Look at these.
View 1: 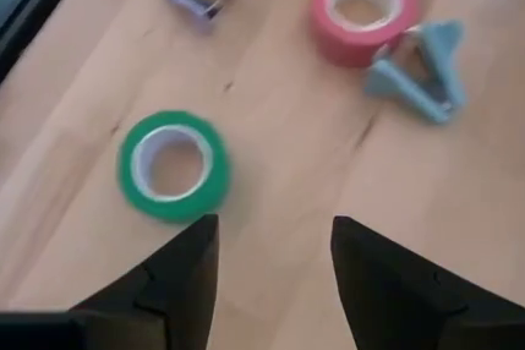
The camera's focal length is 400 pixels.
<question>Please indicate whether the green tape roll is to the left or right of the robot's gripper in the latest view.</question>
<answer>left</answer>
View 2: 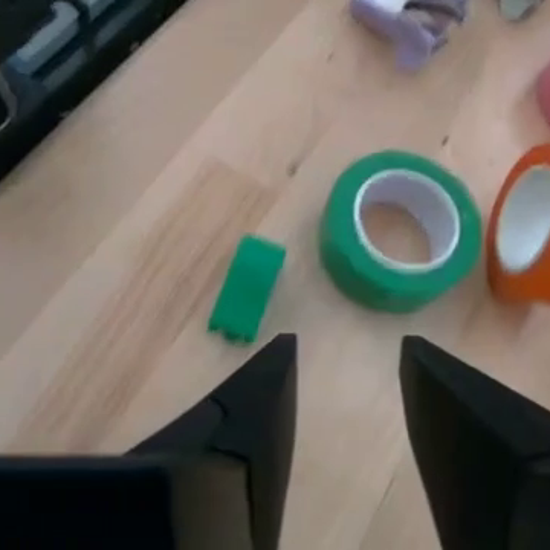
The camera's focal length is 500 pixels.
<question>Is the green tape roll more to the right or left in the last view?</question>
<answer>right</answer>
